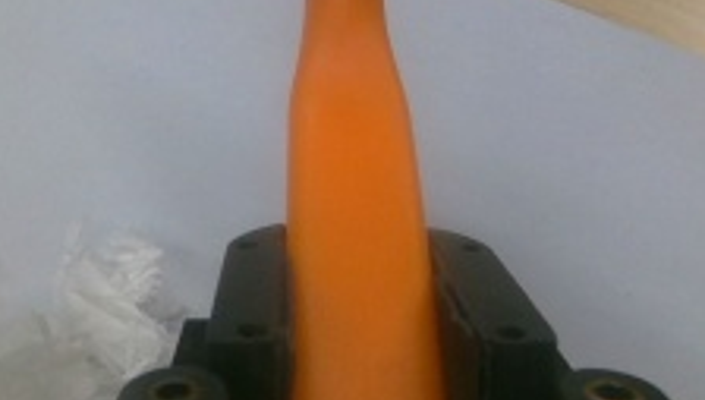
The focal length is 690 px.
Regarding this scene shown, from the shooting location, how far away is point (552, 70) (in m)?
0.25

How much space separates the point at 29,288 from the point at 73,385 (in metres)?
0.03

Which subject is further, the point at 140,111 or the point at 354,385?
the point at 140,111

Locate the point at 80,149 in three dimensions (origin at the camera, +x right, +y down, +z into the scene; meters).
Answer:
(-0.086, -0.016, 0.211)

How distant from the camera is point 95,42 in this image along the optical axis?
242 millimetres

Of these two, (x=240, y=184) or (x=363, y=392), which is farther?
(x=240, y=184)

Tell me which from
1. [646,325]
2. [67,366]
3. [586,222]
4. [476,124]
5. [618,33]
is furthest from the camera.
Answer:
[618,33]

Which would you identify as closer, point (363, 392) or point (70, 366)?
point (363, 392)

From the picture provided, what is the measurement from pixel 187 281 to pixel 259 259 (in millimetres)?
89

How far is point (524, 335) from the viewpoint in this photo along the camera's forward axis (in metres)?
0.08

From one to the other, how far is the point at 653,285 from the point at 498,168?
0.06 m

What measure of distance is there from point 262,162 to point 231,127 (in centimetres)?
1.8

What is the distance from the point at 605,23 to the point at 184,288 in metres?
0.19

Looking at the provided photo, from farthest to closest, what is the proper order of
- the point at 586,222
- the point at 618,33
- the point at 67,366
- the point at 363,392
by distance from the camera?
the point at 618,33 > the point at 586,222 > the point at 67,366 > the point at 363,392

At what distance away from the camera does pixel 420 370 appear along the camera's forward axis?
3.46 inches

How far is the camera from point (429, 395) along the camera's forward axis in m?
0.09

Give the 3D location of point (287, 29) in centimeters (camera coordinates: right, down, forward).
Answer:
(-2.4, -6.2, 25.3)

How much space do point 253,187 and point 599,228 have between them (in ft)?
0.34

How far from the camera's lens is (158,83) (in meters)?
0.23

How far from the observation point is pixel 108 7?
0.25 meters

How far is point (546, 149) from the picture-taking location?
225 mm

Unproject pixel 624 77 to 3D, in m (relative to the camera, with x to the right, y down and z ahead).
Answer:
(0.094, -0.042, 0.250)

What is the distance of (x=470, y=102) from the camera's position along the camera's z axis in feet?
0.78
